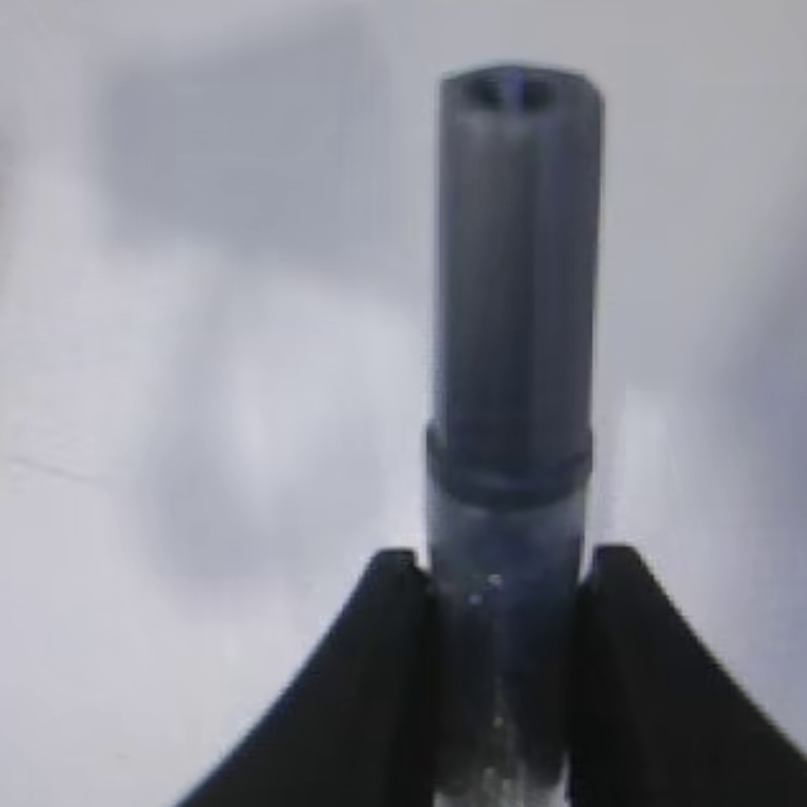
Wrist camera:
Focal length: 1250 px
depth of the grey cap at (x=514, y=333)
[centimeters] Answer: 9.2 cm
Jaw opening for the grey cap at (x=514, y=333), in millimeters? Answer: 12 mm
